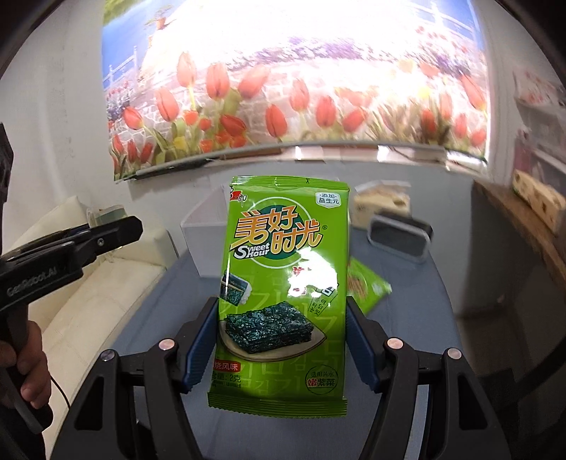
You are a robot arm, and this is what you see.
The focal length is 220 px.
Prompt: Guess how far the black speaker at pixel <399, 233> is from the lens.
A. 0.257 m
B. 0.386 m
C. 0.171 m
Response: B.

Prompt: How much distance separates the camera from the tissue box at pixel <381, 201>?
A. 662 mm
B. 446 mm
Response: B.

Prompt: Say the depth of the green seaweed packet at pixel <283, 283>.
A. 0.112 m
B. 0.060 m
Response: A.

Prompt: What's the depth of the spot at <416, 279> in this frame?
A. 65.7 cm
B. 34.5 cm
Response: B.

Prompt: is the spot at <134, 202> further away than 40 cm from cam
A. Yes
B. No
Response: A.

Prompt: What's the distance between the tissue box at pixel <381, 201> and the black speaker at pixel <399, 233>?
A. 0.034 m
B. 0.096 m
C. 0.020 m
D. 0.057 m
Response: B.

